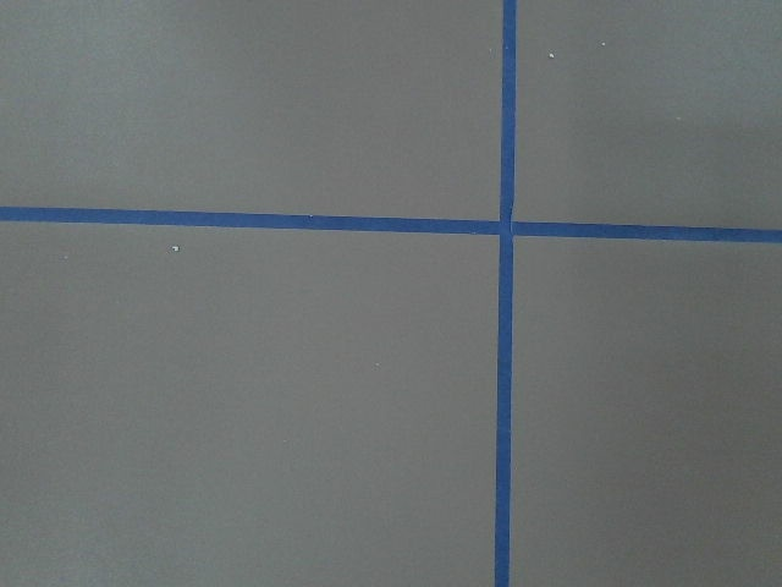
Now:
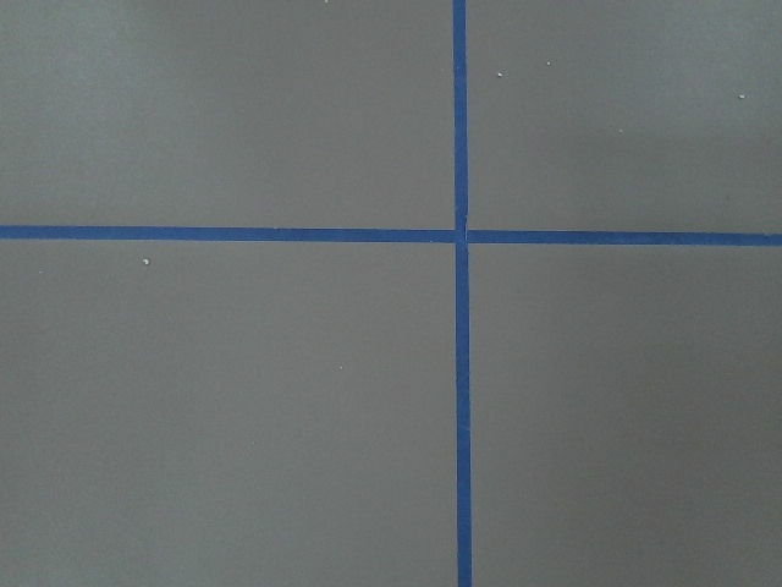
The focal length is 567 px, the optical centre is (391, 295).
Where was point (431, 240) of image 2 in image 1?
[475, 231]
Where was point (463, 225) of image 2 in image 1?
[509, 216]
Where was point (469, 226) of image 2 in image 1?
[515, 218]
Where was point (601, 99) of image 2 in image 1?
[658, 85]
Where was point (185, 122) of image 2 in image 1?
[217, 101]
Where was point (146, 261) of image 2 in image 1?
[175, 247]
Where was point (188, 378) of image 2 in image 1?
[219, 370]
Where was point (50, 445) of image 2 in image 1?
[76, 437]
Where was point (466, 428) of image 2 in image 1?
[507, 429]
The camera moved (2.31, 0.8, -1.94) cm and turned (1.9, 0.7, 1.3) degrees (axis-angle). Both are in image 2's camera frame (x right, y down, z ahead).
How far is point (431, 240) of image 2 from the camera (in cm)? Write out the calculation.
Match in image 1: (475, 231)
Lens distortion: small
Corrected for the turn = (475, 231) rotated by (-1.9, -0.7, -1.3) degrees = (466, 248)
Shift in x = 466 - 431 = 35 px
Pixels from centre = 466 - 391 = 75 px
Depth = (focal length × move right - pixels from centre × move ahead) / shift = (567 × 2.31 - 75 × (-1.94)) / 35 = (1309.77 - (-145.5)) / 35 = 1455.27 / 35 = 41.6 cm
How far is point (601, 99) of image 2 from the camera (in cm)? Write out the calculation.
Match in image 1: (658, 85)
Lens distortion: small
Corrected for the turn = (658, 85) rotated by (-1.9, -0.7, -1.3) degrees = (642, 101)
Shift in x = 642 - 601 = 41 px
Pixels from centre = 642 - 391 = 251 px
Depth = (focal length × move right - pixels from centre × move ahead) / shift = (567 × 2.31 - 251 × (-1.94)) / 41 = (1309.77 - (-486.94)) / 41 = 1796.71 / 41 = 43.8 cm
